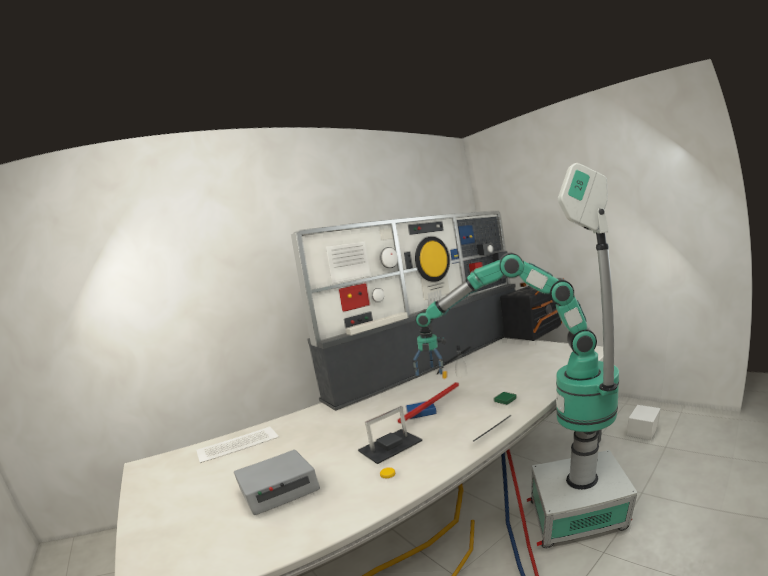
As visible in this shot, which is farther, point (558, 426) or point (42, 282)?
point (558, 426)

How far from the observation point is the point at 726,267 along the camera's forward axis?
2019 mm

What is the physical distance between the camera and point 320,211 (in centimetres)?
308.8

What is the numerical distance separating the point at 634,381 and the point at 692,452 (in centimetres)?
111.7

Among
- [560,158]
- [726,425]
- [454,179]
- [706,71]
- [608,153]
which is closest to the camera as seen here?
[706,71]

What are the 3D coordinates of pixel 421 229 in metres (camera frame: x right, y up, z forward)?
(0.288, 0.450, 2.754)

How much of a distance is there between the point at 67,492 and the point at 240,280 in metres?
2.355

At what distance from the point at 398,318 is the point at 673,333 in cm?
249.9

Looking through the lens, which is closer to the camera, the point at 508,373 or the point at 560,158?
the point at 508,373

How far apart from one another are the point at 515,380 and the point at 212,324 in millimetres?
2224

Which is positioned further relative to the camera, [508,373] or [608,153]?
[608,153]

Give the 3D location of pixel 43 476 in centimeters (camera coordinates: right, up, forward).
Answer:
(-264.5, -146.4, 164.5)

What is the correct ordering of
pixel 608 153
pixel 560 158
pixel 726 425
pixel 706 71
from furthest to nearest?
pixel 560 158, pixel 608 153, pixel 726 425, pixel 706 71

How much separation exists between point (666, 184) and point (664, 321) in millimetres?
1210

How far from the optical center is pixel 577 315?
5.104ft

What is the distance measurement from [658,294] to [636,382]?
2.979 feet

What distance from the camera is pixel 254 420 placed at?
2.723m

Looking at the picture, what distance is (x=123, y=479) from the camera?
145.0cm

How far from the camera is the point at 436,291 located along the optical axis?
2833 mm

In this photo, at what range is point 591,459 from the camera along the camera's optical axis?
1596 mm

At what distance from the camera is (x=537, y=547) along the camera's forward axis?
5.213ft

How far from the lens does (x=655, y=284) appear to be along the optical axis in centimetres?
260.9

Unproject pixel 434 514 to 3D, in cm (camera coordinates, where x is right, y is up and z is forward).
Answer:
(34.2, -153.4, 211.3)
